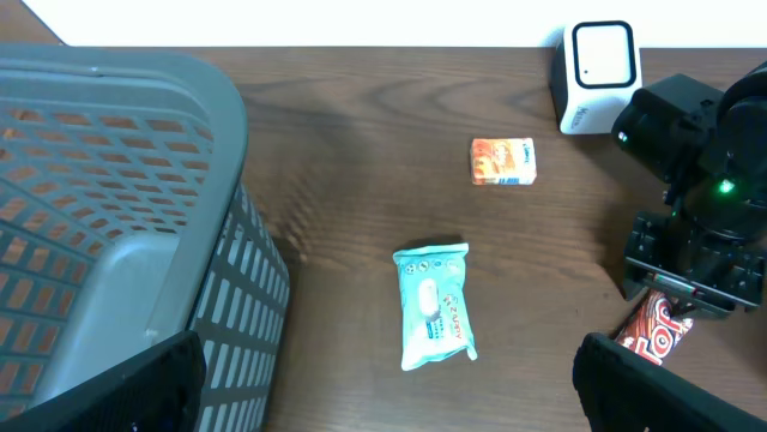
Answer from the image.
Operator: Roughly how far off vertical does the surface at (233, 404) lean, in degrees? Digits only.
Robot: 5
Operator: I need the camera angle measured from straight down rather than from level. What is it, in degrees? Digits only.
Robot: 24
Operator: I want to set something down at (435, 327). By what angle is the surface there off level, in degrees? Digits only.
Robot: 14
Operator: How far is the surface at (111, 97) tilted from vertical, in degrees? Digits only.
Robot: 6
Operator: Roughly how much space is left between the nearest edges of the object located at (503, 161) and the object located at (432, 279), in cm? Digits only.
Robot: 9
